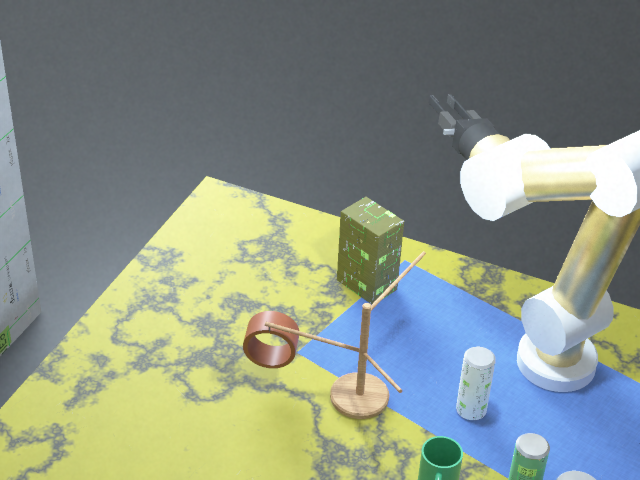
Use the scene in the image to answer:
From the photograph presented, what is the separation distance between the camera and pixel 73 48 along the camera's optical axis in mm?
4221

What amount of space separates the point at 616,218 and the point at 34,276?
5.582 ft

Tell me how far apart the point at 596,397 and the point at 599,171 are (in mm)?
496

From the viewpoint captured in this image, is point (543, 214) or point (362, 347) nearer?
point (362, 347)

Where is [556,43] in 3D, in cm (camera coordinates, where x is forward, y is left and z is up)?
(435.9, -83.8, 69.7)

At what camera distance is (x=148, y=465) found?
2.022 metres

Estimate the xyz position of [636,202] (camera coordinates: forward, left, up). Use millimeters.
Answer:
(1825, -470, 56)

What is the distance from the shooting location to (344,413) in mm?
2115

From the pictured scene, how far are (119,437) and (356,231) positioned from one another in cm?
57.1

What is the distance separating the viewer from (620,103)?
160.46 inches

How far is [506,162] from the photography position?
6.364 ft

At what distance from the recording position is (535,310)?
2.125 metres

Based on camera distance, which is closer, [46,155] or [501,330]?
[501,330]

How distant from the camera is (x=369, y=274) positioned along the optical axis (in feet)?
7.545

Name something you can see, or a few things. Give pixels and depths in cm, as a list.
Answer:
- box [369, 249]: 226.5 cm

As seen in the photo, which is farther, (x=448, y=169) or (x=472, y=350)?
(x=448, y=169)

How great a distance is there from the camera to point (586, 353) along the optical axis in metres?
2.208

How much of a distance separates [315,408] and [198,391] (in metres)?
0.208
